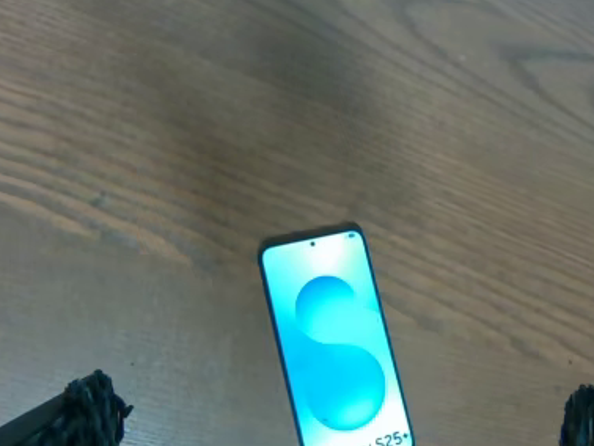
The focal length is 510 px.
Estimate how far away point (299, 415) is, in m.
0.324
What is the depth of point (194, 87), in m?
0.349
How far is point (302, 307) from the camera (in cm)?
33.5
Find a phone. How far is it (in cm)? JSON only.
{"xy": [335, 352], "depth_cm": 33.5}
